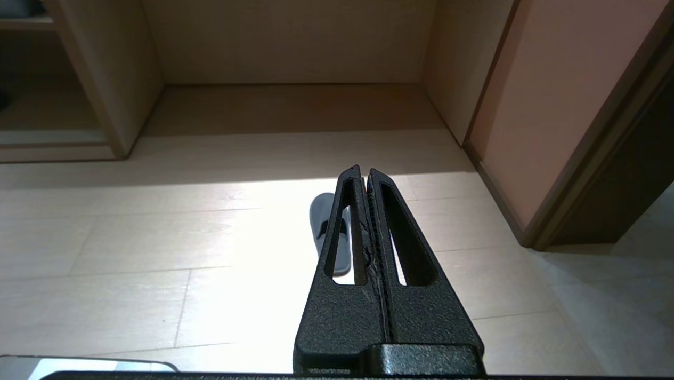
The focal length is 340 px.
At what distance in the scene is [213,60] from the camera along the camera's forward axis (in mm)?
1456

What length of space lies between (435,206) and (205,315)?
2.299ft

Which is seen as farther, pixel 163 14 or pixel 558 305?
pixel 163 14

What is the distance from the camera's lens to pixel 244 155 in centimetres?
118.6

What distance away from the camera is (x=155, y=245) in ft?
2.94

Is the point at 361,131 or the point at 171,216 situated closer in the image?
the point at 171,216

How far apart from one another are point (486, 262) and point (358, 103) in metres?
0.86

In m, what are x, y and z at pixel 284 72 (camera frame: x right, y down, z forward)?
(-0.233, -0.523, 1.527)

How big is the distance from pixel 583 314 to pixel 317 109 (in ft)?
3.61

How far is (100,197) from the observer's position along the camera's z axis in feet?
3.31

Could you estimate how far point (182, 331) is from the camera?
0.74m

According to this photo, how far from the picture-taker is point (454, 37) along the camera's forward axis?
1.26m

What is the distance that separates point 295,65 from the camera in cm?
151.4

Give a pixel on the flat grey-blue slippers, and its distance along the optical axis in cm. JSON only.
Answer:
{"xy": [321, 208], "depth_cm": 96.5}

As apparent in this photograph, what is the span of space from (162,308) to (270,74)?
1.09m

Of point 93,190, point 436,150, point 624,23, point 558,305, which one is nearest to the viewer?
point 624,23

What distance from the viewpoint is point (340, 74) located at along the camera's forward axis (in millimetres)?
1564

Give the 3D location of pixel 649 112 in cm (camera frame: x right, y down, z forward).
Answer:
(59.9, -14.8, 64.8)
